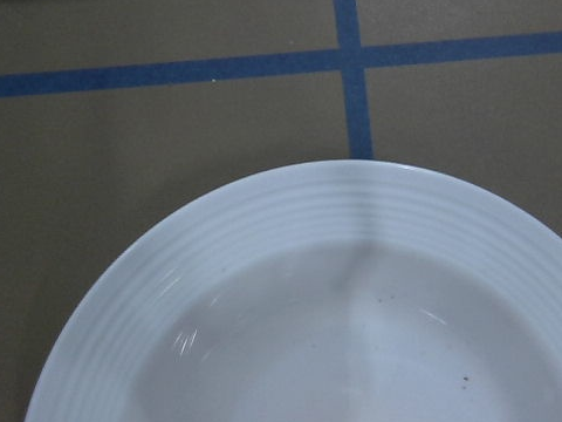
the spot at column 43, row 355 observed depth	223 mm
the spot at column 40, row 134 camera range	238 mm
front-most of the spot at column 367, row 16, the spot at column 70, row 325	the spot at column 70, row 325
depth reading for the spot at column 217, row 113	238 mm
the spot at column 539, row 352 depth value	193 mm
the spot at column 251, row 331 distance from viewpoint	204 mm
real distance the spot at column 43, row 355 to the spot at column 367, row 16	199 mm
